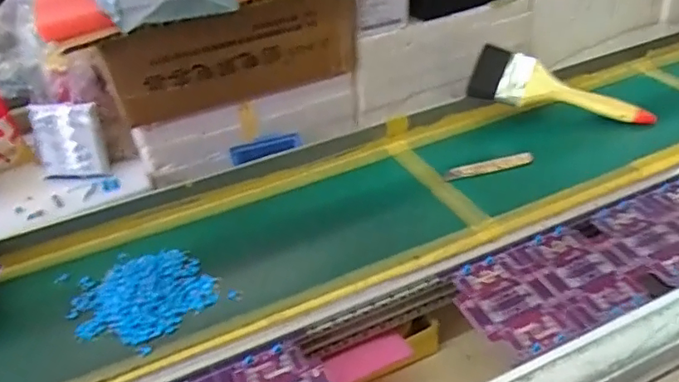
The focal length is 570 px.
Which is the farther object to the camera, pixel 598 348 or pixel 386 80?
pixel 386 80

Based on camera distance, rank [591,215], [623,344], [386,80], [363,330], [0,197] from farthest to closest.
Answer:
[386,80] > [0,197] > [591,215] > [363,330] > [623,344]

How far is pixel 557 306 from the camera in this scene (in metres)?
0.497

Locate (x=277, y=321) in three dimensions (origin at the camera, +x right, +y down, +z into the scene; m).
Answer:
(-0.053, 0.113, 0.492)

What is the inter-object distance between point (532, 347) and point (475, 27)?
1.716 ft

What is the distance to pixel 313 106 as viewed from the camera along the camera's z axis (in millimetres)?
799

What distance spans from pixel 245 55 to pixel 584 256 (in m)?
0.449

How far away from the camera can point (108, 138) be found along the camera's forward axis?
719mm

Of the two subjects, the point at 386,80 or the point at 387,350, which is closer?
the point at 387,350

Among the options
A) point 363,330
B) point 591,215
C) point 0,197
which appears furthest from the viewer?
point 0,197

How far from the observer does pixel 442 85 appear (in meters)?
0.856

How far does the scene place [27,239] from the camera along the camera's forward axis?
546 mm

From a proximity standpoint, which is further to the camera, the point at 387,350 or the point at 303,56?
the point at 303,56

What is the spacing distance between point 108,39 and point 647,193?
0.607 m

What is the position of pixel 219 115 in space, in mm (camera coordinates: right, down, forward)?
(-154, -98, 733)

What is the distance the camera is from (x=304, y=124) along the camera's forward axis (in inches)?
31.66

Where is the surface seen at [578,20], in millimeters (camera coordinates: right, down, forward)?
(404, -289, 965)

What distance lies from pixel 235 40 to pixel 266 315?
0.353 metres

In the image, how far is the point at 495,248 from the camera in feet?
1.816

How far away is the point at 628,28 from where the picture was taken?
3.464 feet

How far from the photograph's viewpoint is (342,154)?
68.1 cm

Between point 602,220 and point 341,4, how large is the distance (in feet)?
1.322
